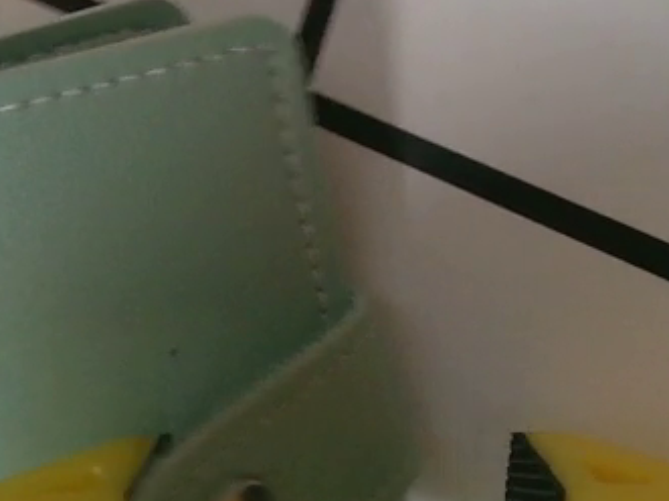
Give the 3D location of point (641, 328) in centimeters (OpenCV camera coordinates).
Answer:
(3.5, 0.9, 9.2)

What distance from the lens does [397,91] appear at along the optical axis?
97mm

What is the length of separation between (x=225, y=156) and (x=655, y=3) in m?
0.050

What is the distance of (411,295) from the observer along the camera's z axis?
0.102 metres

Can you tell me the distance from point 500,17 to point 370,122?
20 mm

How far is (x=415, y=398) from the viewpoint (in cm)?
10.6

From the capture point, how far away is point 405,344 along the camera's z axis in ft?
0.342

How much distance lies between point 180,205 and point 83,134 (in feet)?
0.043

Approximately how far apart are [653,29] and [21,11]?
88 millimetres

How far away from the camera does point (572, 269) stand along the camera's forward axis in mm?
94

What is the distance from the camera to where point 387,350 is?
10.5cm

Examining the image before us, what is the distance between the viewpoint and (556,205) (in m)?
0.093

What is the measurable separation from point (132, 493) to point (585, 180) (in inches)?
2.34

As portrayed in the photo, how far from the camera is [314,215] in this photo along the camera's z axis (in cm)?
9.4

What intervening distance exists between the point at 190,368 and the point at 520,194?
44 millimetres

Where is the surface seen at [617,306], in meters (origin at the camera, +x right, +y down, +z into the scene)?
(0.033, 0.006, 0.093)

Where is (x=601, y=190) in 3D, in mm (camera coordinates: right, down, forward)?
(30, -7, 90)

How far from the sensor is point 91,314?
9.1 cm
